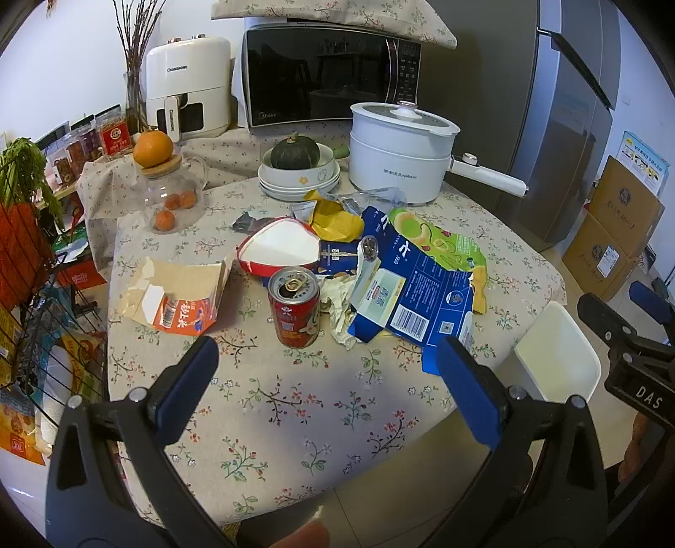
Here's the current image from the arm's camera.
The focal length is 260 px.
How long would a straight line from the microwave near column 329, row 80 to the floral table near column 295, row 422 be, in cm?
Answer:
65.0 centimeters
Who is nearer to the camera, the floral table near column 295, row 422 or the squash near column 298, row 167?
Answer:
The floral table
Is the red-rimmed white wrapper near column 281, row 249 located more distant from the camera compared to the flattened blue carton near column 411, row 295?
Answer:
Yes
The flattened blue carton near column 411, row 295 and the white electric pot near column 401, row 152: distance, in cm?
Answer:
27.1 centimeters
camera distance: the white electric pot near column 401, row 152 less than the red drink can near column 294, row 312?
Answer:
No
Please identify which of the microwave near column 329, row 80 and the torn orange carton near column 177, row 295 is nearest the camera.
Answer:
The torn orange carton
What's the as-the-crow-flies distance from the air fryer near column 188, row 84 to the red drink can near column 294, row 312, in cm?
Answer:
59.8 centimeters
